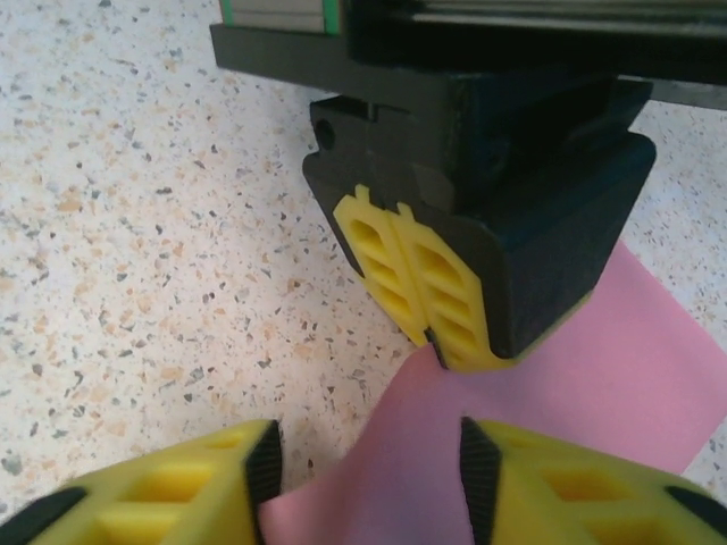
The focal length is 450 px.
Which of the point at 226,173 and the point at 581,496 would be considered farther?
the point at 226,173

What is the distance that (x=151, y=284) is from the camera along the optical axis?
0.395 feet

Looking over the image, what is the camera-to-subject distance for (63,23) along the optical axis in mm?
139

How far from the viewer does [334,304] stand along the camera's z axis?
137mm

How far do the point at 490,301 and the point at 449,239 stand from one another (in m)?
0.014

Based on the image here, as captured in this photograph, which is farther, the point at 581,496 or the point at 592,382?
the point at 592,382

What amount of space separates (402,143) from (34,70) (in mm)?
127

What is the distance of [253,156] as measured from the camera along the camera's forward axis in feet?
0.481

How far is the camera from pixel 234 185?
140mm

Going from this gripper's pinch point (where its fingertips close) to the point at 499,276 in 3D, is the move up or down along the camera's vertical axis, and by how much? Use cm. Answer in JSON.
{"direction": "up", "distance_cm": 3.5}

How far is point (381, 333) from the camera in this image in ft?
0.459

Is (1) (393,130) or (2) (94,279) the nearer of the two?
(1) (393,130)

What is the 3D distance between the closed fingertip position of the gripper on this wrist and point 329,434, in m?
0.033

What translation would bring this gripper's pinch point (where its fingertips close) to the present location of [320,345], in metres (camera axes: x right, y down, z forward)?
(-0.014, -0.014, 0.038)

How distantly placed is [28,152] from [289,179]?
7.2 centimetres

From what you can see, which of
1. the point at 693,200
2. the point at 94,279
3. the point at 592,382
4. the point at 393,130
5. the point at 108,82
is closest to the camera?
the point at 393,130

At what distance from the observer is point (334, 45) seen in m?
0.068

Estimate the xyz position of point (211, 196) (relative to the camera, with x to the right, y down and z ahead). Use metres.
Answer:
(-0.047, -0.025, 0.136)

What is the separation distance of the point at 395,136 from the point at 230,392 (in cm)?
8.2

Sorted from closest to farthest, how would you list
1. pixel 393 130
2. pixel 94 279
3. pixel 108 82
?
pixel 393 130
pixel 94 279
pixel 108 82

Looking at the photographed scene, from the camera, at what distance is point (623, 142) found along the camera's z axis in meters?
0.088

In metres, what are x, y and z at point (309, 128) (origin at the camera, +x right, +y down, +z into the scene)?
(-0.020, -0.053, 0.159)

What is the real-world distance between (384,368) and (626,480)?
0.259 ft

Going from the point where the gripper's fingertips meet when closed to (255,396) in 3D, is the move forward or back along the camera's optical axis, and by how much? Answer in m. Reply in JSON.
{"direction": "forward", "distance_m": 0.026}

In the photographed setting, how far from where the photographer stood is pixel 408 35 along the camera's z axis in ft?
0.220

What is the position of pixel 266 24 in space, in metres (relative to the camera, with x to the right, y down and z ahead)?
(-0.018, -0.046, 0.081)

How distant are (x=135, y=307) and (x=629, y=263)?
19.4 cm
